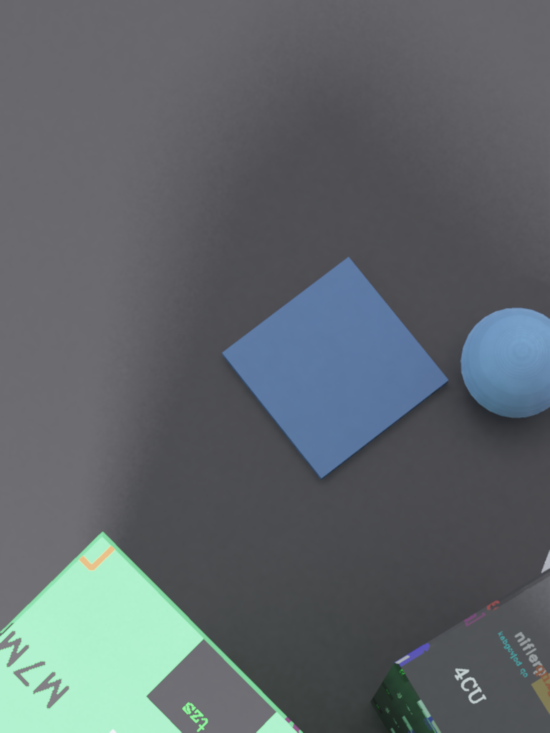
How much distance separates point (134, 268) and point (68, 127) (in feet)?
0.18

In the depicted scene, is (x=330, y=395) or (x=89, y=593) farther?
(x=330, y=395)

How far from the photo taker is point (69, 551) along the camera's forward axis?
72.3 centimetres

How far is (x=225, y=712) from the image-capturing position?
17.00 inches

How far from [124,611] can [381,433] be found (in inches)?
11.85

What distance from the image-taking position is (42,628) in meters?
0.43

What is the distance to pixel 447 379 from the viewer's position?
729 millimetres

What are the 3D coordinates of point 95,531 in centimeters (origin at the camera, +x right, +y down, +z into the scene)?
(-5.9, 5.5, 72.4)

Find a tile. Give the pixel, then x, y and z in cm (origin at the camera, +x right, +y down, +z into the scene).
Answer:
(334, 368), at (2.0, 0.1, 73.0)

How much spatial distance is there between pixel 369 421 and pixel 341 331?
1.26 inches

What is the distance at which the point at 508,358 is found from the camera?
0.70 m

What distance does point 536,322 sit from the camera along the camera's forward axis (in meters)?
0.70

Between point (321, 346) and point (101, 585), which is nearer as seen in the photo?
point (101, 585)

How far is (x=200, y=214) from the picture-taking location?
29.37 inches

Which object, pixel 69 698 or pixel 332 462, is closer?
pixel 69 698

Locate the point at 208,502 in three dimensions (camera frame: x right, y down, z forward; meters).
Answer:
(-0.022, 0.045, 0.726)

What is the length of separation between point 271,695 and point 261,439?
85 mm

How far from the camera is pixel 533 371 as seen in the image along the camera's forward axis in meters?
0.70
